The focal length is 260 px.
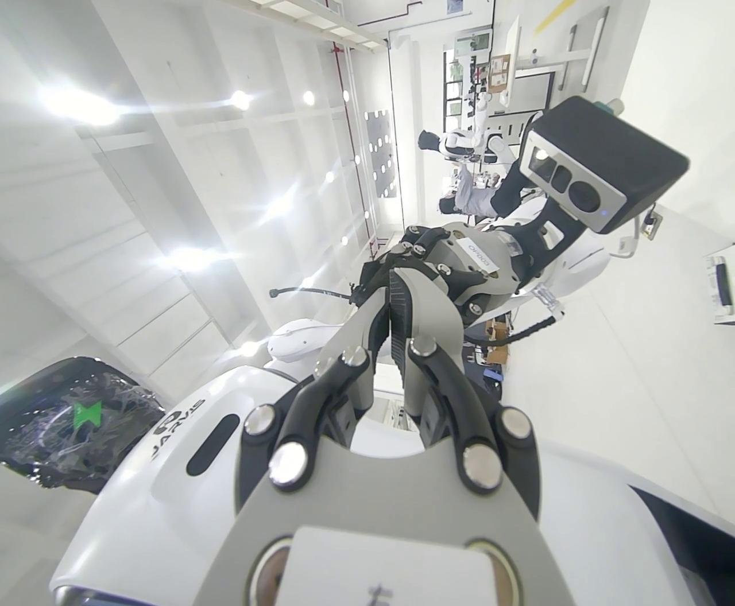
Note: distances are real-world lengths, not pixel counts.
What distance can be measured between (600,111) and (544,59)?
9.401 ft

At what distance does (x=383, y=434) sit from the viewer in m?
0.33

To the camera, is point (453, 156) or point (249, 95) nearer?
point (453, 156)

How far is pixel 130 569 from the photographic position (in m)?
0.24

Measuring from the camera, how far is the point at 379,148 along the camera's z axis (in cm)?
681.7

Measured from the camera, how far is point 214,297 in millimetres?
4337

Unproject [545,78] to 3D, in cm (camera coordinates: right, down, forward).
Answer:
(171.5, -226.3, 282.6)

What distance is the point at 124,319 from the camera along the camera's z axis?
3.53m

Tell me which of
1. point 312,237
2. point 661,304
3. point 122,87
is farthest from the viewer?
point 312,237

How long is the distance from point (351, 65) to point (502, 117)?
4.99 metres

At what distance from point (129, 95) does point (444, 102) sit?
5324 millimetres

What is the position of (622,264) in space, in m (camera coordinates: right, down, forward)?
(1.395, -0.116, 1.537)

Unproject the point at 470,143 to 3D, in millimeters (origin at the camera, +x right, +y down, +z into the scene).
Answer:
(810, -1398, 2551)

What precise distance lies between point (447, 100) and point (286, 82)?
3.28m

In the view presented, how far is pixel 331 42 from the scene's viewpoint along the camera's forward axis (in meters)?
5.52

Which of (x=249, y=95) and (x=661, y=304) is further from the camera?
(x=249, y=95)

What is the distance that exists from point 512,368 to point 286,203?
494.4 cm

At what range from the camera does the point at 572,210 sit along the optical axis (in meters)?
0.15

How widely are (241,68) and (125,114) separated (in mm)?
1841

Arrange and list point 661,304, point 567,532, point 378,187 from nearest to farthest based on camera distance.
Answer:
point 567,532
point 661,304
point 378,187

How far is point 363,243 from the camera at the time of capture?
7.58 m

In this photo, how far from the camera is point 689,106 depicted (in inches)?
11.38

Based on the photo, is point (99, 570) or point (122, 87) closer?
point (99, 570)
